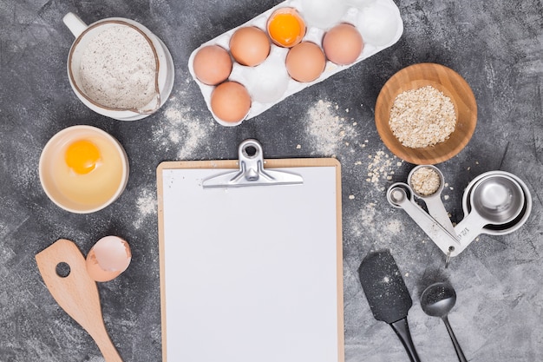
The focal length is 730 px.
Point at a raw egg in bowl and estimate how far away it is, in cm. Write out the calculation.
Position in the image: (83, 169)
Opposite edges: (39, 164), (127, 174)
Size in the image = √((127 − 39)² + (174 − 164)²) = 89 px
Real size ≈ 10.7 cm
Distance from the camera = focal length × real size / size in the image = 730 × 10.7 / 89 = 87.8 cm
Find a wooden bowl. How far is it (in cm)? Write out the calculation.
Position in the image: (441, 84)
Opposite edges: (415, 64), (441, 161)
Size in the image = √((441 − 415)² + (161 − 64)²) = 100 px
Real size ≈ 11.9 cm
Distance from the camera = focal length × real size / size in the image = 730 × 11.9 / 100 = 86.9 cm
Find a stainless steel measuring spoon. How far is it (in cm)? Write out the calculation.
Position in the image: (423, 219)
Opposite edges: (390, 186), (458, 253)
Size in the image = √((458 − 390)² + (253 − 186)²) = 95 px
Real size ≈ 11.4 cm
Distance from the camera = focal length × real size / size in the image = 730 × 11.4 / 95 = 87.6 cm
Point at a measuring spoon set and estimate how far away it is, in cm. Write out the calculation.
Position in the image: (479, 208)
Opposite edges: (394, 207), (531, 207)
Size in the image = 531 − 394 = 137 px
Real size ≈ 16.4 cm
Distance from the camera = focal length × real size / size in the image = 730 × 16.4 / 137 = 87.4 cm
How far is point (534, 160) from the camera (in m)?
0.898
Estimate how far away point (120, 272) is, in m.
0.890
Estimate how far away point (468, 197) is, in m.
0.874
